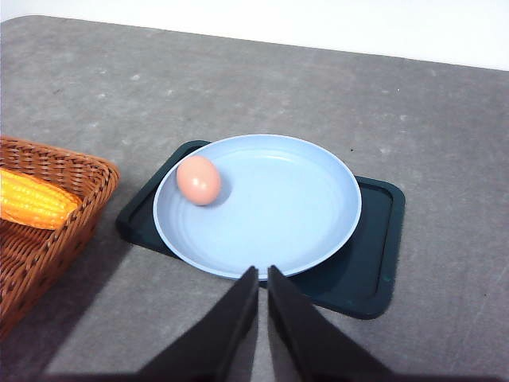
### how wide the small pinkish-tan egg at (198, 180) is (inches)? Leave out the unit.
2.0

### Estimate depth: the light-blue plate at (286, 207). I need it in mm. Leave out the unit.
371

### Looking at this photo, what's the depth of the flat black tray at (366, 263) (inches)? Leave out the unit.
12.8

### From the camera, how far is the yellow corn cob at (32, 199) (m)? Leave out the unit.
0.328

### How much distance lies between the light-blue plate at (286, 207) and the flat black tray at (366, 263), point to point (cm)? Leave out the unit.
9.5

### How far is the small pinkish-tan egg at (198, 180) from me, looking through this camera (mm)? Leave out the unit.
350

